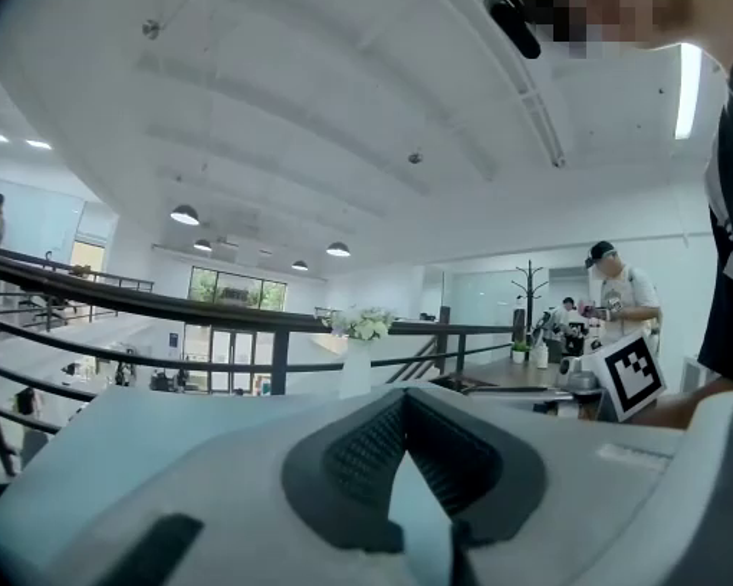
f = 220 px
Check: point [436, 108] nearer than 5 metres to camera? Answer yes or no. yes
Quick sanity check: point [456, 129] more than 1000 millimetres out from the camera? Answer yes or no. yes
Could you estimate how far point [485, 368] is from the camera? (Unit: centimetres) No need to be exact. 142 centimetres
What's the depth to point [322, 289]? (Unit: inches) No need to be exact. 284 inches
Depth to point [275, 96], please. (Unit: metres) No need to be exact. 2.26 metres
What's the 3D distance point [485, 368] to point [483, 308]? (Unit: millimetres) 3736 millimetres
